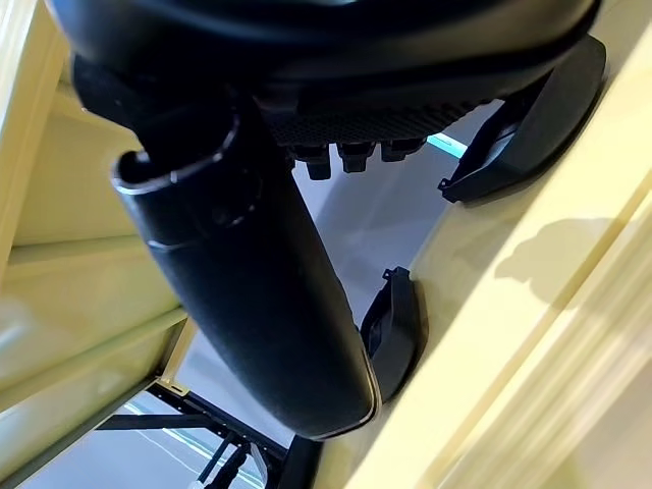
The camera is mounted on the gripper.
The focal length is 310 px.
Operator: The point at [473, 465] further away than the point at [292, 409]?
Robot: Yep.
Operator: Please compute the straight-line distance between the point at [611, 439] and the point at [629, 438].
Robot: About 0.007 m.
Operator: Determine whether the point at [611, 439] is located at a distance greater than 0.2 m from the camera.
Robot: Nope.
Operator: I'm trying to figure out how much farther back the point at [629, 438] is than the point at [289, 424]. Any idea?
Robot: About 0.028 m.
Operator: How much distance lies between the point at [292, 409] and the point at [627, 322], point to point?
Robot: About 0.110 m.
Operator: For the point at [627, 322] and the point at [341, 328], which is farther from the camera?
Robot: The point at [627, 322].
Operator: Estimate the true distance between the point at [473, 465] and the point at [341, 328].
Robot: About 0.091 m.
